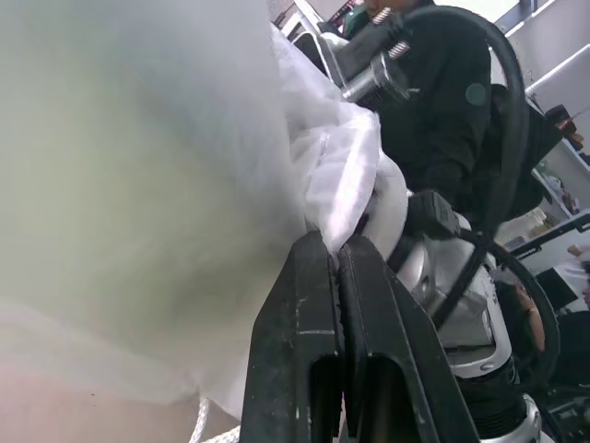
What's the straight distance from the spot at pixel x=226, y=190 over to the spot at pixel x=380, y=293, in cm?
3.7 cm
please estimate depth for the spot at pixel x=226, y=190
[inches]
3.0 in
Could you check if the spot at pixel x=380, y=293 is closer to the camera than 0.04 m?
no
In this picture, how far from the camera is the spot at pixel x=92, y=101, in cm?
7.2 cm
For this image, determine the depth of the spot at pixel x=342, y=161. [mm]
98 mm
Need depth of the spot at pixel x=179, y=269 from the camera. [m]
0.084 m
